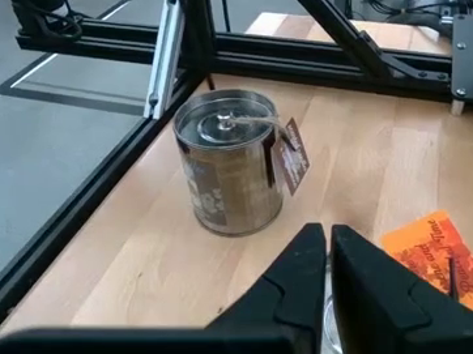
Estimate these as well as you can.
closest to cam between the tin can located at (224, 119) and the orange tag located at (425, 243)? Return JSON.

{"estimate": "orange tag"}

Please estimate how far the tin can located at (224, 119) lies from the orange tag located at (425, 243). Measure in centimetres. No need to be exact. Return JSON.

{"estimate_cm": 17}

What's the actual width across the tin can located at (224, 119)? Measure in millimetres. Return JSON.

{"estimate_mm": 63}

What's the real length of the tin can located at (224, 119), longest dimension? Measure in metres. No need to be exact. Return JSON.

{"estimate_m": 0.11}

